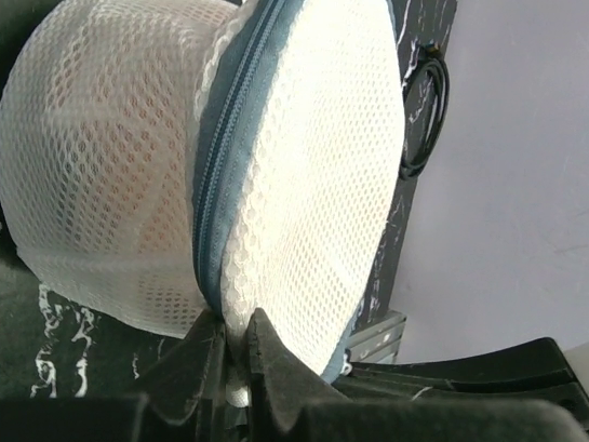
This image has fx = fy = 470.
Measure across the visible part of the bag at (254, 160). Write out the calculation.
Physical size: about 17.2 cm
Endpoints: (2, 99), (391, 194)
Apparent size = sqrt((391 - 2)^2 + (194 - 99)^2) = 400 px
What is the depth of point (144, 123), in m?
0.144
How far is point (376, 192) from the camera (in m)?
0.221
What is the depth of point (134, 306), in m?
0.167
